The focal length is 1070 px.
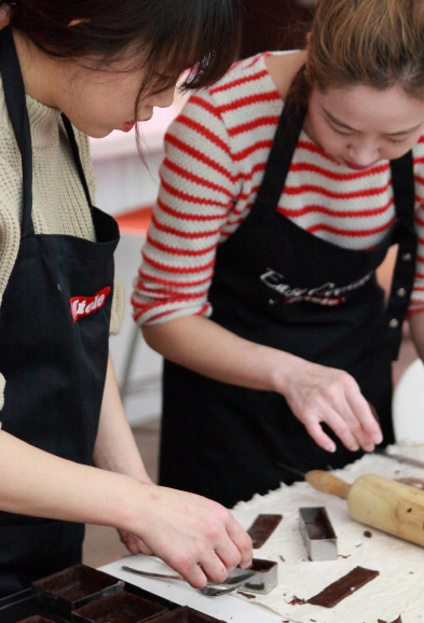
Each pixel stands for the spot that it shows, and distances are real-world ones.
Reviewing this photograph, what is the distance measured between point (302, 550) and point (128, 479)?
296 mm

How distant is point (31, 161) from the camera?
106 cm

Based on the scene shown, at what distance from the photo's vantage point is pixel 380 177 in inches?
59.6

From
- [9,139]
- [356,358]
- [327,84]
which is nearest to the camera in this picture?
[9,139]

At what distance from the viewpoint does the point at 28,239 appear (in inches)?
41.6

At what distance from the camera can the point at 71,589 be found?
1057 millimetres

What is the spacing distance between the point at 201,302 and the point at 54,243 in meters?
0.44

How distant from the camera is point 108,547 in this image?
8.51 feet

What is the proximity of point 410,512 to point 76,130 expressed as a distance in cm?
58

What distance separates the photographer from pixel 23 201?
105 centimetres

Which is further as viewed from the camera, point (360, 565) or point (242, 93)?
point (242, 93)

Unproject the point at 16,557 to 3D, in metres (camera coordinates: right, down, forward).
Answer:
(-0.21, 0.26, 1.14)

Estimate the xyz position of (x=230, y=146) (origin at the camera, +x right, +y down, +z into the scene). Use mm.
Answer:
(25, -224, 1440)

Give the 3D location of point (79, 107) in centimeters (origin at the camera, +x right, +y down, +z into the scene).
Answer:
(-13, -20, 105)

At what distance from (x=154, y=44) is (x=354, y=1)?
398mm

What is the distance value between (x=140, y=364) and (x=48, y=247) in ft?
8.07

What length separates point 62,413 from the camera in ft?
3.73

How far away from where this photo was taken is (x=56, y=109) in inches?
43.6

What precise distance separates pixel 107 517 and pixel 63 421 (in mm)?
179

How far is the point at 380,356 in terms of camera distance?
171 centimetres

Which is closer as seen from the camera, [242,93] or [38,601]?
[38,601]

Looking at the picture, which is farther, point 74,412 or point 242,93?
point 242,93

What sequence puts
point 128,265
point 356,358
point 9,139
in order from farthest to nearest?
1. point 128,265
2. point 356,358
3. point 9,139
